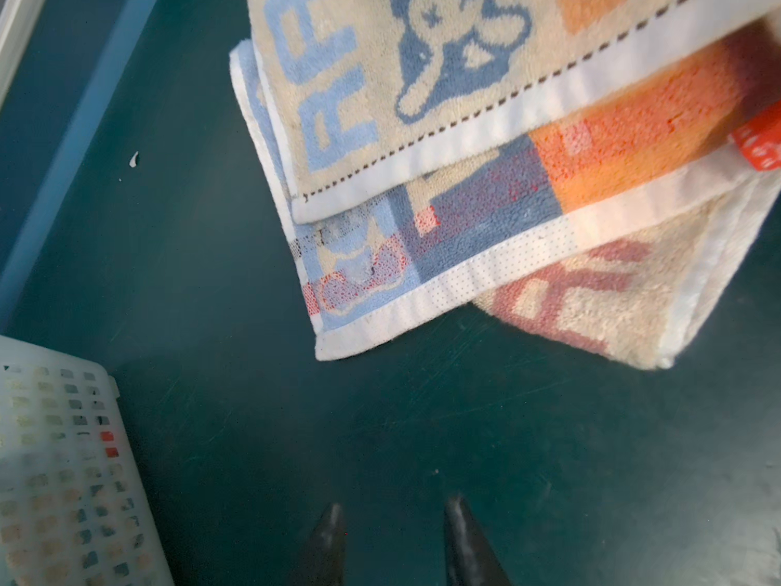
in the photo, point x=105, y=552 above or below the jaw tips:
below
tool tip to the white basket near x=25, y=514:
17.8 centimetres
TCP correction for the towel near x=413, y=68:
1.1 centimetres to the right, then 10.6 centimetres up
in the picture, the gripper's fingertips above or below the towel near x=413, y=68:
below
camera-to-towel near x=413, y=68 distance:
13.6 centimetres
